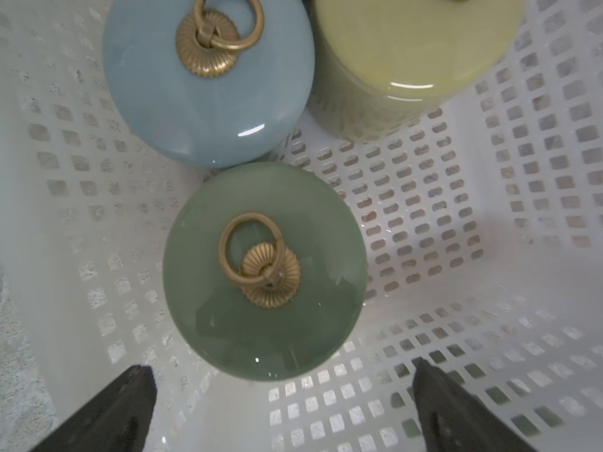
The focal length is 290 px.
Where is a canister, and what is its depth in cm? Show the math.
Location: (209, 49)
Opposite edges: (103, 54), (313, 54)
Span in the image = 313 - 103 = 210 px
Physical span ≈ 7.6 cm
Depth = focal length * physical span / span in the image = 290 * 7.6 / 210 = 10.5 cm
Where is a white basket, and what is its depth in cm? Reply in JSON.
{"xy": [531, 207], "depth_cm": 18.0}
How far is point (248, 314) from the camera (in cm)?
10.5
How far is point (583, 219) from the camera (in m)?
0.155
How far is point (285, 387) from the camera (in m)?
0.180
